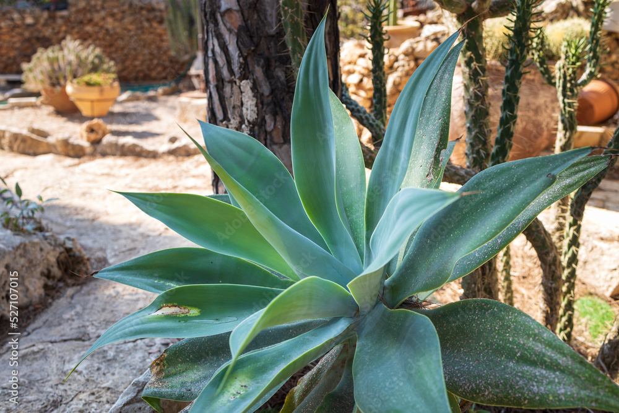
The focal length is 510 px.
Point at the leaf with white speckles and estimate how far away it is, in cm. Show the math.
Location: (473, 220)
Edge pixels: (384, 295), (588, 148)
Apparent size = √((588 − 384)² + (295 − 148)²) = 251 px
Physical size ≈ 43.4 cm
Depth = focal length × physical size ÷ apparent size = 510 × 43.4 ÷ 251 = 88.2 cm
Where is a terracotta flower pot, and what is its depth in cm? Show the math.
Location: (93, 98)
Edge pixels: (69, 96), (117, 96)
Apparent size = 117 − 69 = 48 px
Physical size ≈ 43.0 cm
Depth = focal length × physical size ÷ apparent size = 510 × 43.0 ÷ 48 = 456.9 cm
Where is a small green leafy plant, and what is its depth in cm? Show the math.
Location: (64, 64)
Edge pixels: (23, 75), (104, 56)
Apparent size = √((104 − 23)² + (75 − 56)²) = 83 px
Physical size ≈ 75.8 cm
Depth = focal length × physical size ÷ apparent size = 510 × 75.8 ÷ 83 = 465.8 cm
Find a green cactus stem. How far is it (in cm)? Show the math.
Location: (475, 92)
Edge pixels: (471, 9), (478, 170)
Apparent size = √((478 − 471)² + (170 − 9)²) = 161 px
Physical size ≈ 40.6 cm
Depth = focal length × physical size ÷ apparent size = 510 × 40.6 ÷ 161 = 128.6 cm
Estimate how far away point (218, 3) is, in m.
1.283
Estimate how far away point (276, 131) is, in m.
1.336
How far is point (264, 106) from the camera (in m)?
1.324
